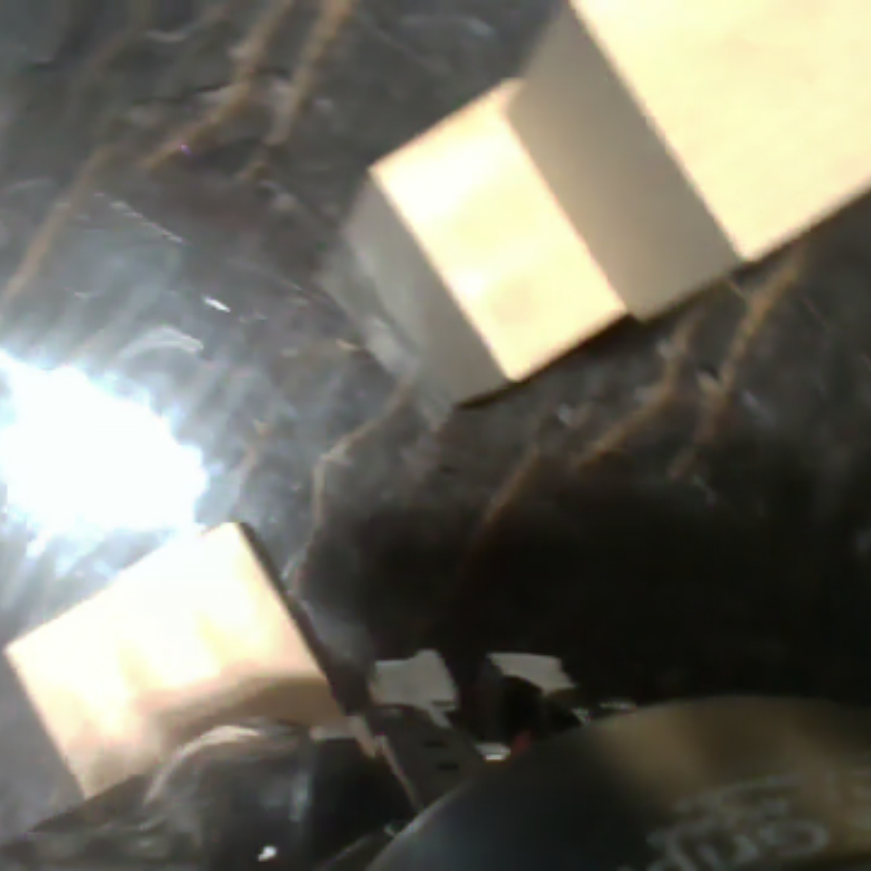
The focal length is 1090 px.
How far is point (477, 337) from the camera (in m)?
0.26
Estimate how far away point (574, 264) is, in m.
0.26
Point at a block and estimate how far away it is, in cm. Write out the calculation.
Location: (175, 656)
Edge pixels: (54, 739), (288, 613)
Size in the image = sqrt((288 - 54)^2 + (739 - 613)^2) = 266 px
Actual size: about 5.8 cm
Depth = focal length * actual size / size in the image = 1090 * 5.8 / 266 = 23.8 cm
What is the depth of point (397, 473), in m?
0.31
